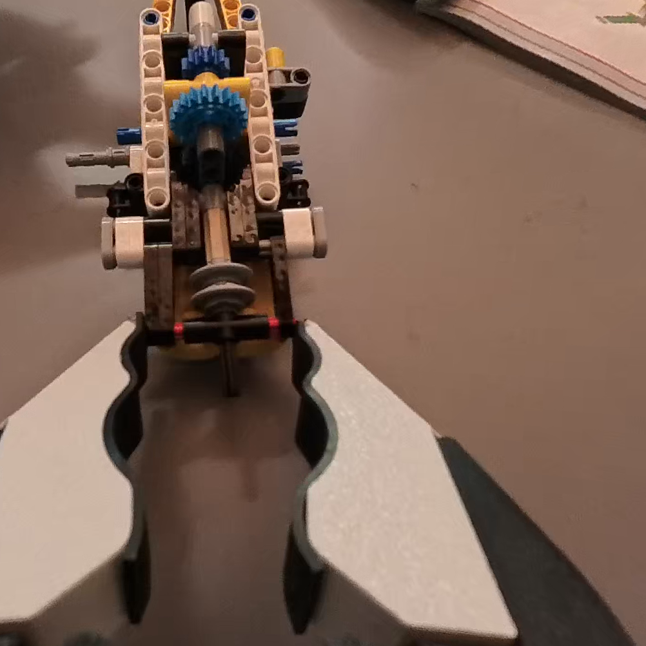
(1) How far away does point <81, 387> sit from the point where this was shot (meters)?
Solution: 0.095 meters.
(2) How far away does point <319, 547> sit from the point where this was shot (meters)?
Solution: 0.071 meters.
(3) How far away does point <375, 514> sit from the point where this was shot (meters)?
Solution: 0.078 meters.
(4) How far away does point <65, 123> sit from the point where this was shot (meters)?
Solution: 0.204 meters.
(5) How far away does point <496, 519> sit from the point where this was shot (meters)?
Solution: 0.080 meters.
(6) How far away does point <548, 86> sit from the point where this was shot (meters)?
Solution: 0.258 meters.
